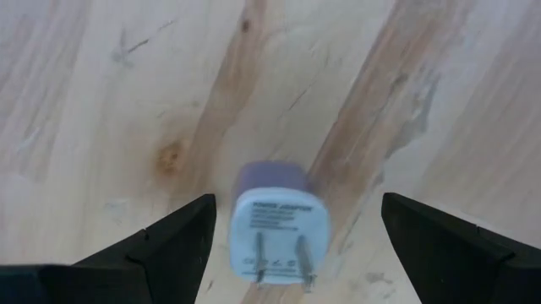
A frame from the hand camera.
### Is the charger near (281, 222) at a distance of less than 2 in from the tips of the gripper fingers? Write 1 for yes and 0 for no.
1

